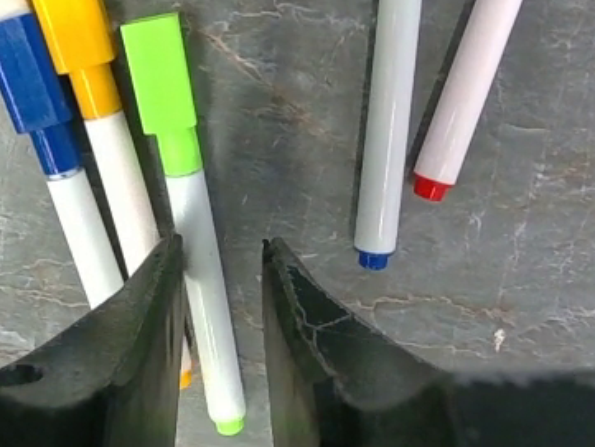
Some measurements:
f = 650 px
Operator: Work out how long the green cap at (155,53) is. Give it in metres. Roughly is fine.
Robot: 0.03 m
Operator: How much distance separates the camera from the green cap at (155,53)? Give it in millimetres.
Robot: 133 mm
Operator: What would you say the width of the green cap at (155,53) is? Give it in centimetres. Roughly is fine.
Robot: 1 cm
